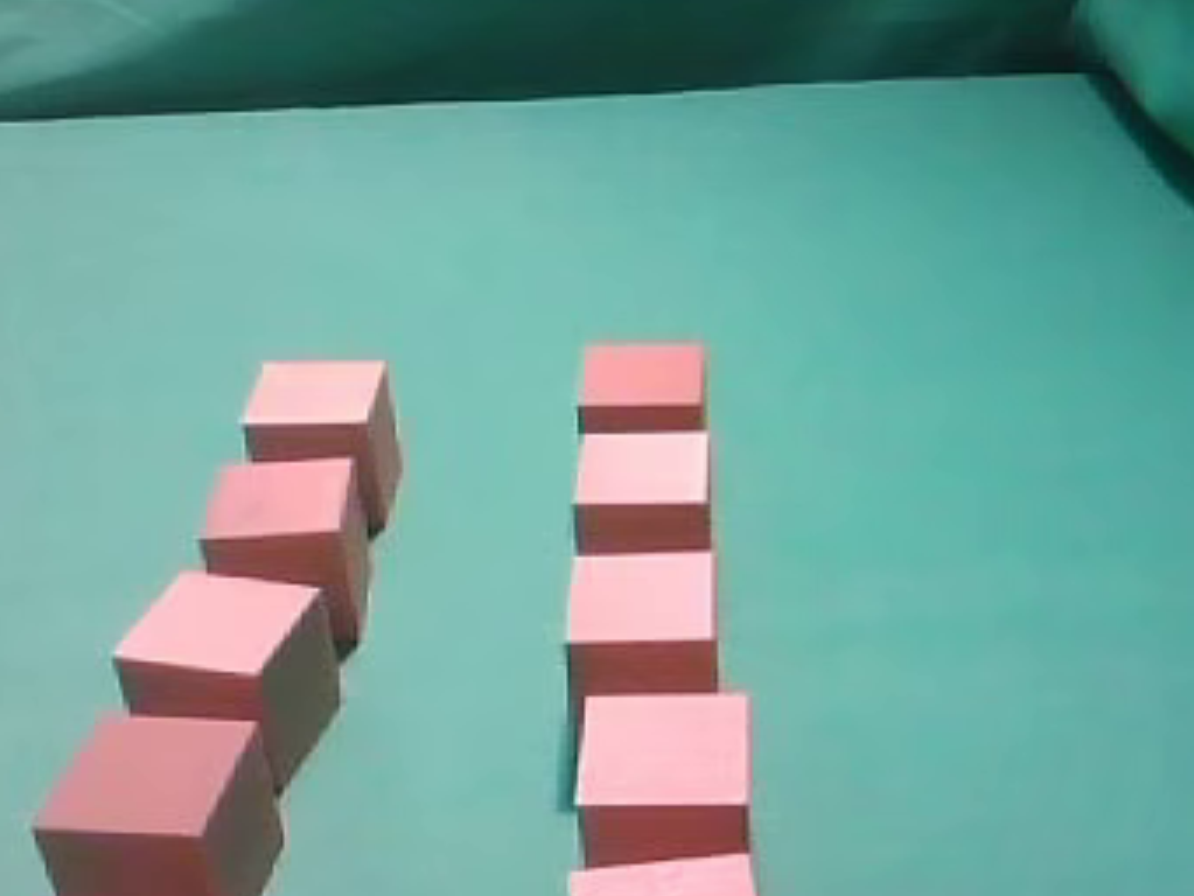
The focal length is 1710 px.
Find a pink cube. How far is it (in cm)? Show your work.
Pixel: (159, 817)
Endpoints: (53, 792), (283, 839)
Span in pixels = √((283 − 53)² + (839 − 792)²) = 235 px
Real span ≈ 4.1 cm
Depth = focal length × real span / span in pixels = 1710 × 4.1 / 235 = 29.8 cm
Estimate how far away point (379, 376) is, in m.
0.411
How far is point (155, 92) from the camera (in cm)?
65.9
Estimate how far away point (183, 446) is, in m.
0.435
